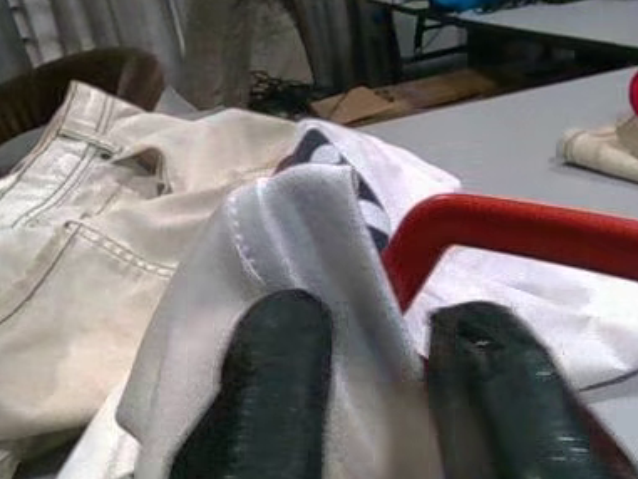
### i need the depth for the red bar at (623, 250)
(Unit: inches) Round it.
Estimated at 3 inches.

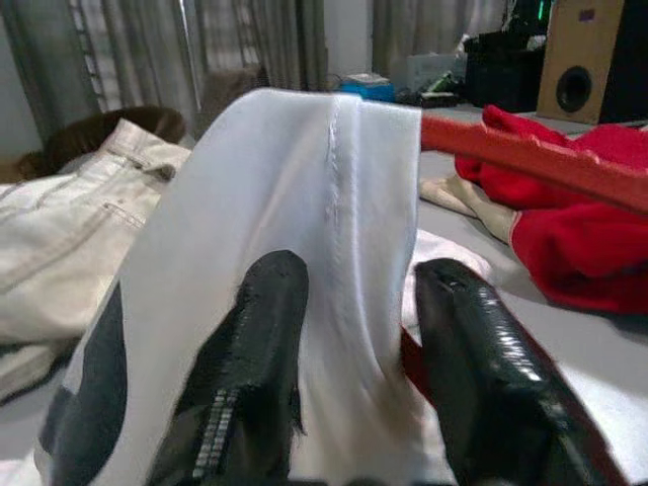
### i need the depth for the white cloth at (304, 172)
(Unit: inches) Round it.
Estimated at 4 inches.

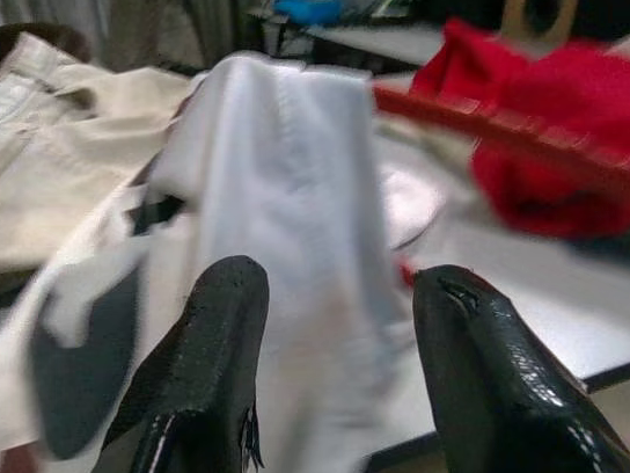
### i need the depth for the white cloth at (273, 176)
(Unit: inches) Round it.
Estimated at 5 inches.

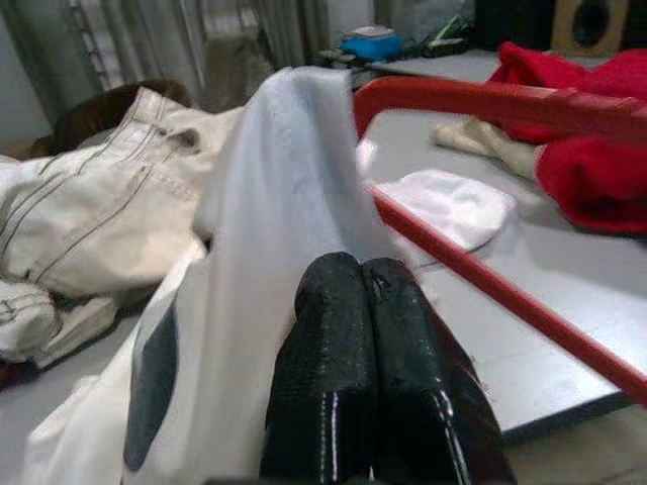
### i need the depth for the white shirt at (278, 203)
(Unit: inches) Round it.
Estimated at 4 inches.

